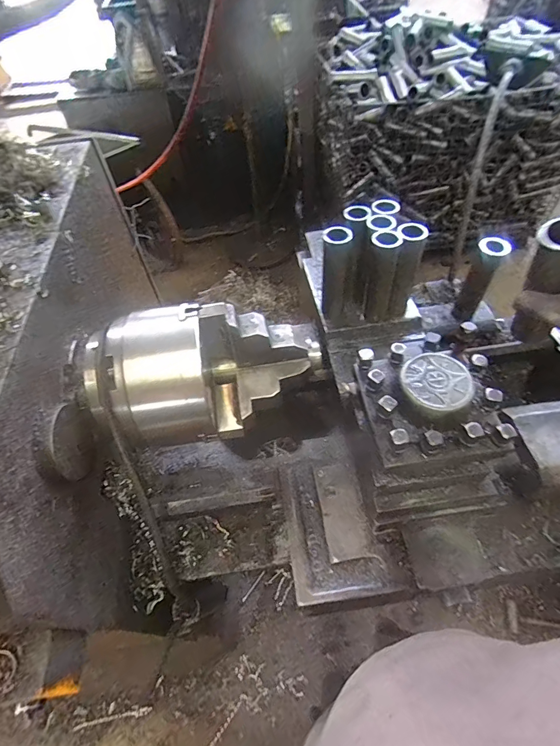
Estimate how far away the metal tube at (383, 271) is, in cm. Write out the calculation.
Edges: (387, 231), (377, 322)
Physical size ≈ 16.0 cm
Apparent size = sqrt((387 - 377)^2 + (322 - 231)^2) = 92 px
Focal length ≈ 390 px
Depth = focal length * physical size / apparent size = 390 * 16.0 / 92 = 67.8 cm
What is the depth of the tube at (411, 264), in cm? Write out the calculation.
Edges: (413, 222), (403, 315)
Physical size ≈ 16.4 cm
Apparent size = sqrt((413 - 403)^2 + (315 - 222)^2) = 94 px
Depth = focal length * physical size / apparent size = 390 * 16.4 / 94 = 68.0 cm
